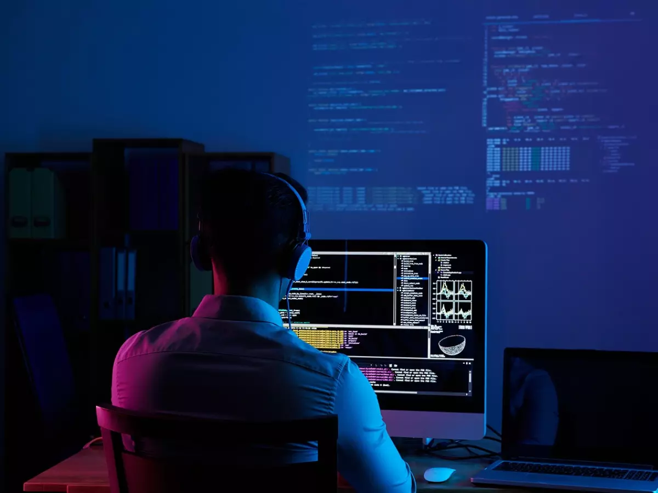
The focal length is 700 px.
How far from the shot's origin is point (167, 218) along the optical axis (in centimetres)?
321

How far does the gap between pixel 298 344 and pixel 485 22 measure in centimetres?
253

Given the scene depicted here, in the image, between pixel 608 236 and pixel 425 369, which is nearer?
pixel 425 369

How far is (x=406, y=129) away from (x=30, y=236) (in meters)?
1.84

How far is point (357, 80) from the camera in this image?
3.38 meters

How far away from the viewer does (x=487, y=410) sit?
326 centimetres

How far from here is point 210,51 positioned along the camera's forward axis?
137 inches

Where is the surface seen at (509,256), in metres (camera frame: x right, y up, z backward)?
(0.85, -0.05, -3.30)

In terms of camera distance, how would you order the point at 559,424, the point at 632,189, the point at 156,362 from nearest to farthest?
1. the point at 156,362
2. the point at 559,424
3. the point at 632,189

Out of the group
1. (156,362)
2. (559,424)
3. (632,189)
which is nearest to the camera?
(156,362)

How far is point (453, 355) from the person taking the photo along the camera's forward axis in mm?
1982

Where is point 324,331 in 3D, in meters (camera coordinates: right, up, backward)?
(-0.01, -0.25, -2.04)

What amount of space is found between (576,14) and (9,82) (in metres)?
2.84

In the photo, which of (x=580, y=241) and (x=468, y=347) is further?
(x=580, y=241)

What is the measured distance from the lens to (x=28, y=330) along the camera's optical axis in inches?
112

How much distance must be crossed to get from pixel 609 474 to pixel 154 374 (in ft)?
4.03

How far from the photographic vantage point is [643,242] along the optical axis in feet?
10.5

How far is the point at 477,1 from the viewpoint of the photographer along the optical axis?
129 inches

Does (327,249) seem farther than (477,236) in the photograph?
No

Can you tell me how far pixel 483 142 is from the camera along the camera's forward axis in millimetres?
3301

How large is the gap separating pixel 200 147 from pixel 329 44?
0.80 m

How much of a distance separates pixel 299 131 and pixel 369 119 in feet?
1.15

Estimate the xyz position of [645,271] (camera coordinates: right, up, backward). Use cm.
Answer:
(145, -11, -320)
